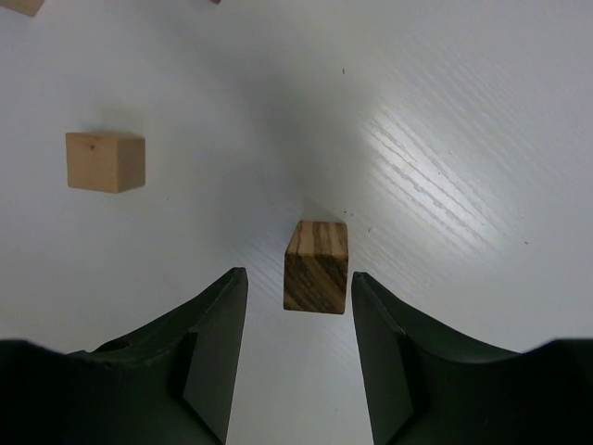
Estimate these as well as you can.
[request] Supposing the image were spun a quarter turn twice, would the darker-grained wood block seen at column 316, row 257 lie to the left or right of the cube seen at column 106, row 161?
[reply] left
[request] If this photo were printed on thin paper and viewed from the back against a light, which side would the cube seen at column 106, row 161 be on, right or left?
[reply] right
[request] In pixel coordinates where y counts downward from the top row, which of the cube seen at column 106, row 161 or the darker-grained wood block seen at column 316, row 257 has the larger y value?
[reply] the darker-grained wood block
